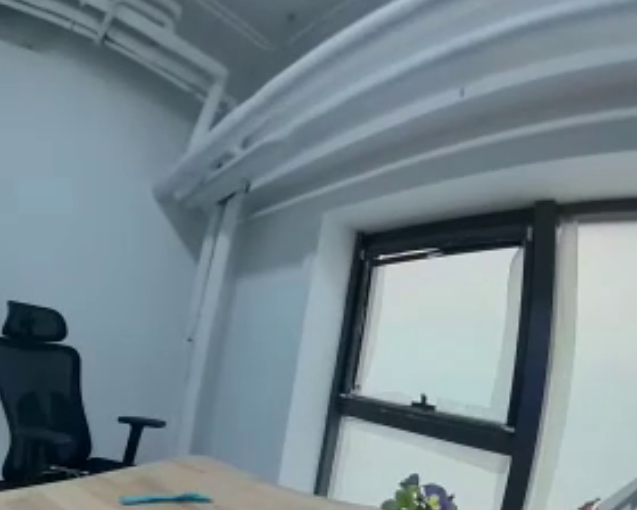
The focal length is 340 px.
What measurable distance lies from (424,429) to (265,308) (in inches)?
39.71

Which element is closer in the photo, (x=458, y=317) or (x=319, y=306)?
(x=458, y=317)

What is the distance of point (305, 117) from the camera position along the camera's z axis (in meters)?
1.437

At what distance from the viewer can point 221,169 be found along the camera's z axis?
1.881 m

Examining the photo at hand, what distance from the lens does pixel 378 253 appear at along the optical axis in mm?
1725

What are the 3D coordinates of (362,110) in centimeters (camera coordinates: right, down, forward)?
(16.0, -53.6, 128.3)

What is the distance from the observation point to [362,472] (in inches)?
53.06

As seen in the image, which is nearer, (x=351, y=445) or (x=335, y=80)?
(x=335, y=80)

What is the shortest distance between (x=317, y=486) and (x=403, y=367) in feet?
2.418

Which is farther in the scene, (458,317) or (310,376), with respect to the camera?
(310,376)

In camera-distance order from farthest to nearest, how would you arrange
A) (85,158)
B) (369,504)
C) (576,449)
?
(85,158)
(369,504)
(576,449)

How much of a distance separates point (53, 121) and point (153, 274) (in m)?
1.129

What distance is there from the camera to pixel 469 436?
3.533ft

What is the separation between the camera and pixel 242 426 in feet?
5.228

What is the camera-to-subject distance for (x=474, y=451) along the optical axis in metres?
1.069

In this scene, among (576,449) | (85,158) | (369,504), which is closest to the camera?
(576,449)

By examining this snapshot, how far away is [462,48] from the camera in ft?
3.192

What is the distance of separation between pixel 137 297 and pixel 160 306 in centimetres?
16.0

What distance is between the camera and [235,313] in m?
2.000

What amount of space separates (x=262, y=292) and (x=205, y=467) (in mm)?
1184

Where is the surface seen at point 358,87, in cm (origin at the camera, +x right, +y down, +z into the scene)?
(14.0, -60.8, 125.0)

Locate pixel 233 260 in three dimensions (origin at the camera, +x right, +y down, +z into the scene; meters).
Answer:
(-0.535, 0.025, 2.161)

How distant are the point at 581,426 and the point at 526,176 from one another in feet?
2.894
